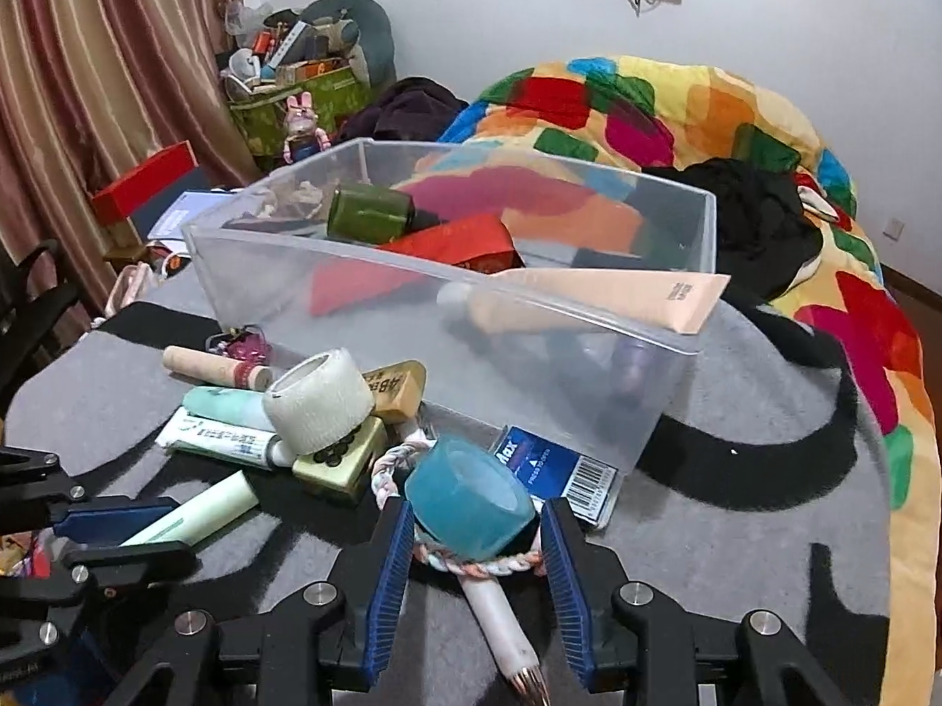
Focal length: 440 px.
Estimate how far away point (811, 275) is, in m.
0.440
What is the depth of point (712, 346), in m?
0.215
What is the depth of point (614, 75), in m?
0.648
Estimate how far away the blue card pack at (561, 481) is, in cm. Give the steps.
Real span ≈ 4.9 cm
Edges: (493, 453), (613, 502)
Span in the image = √((613 − 493)² + (502 − 453)²) = 130 px
Depth = focal length × real span / span in the image = 440 × 4.9 / 130 = 16.6 cm
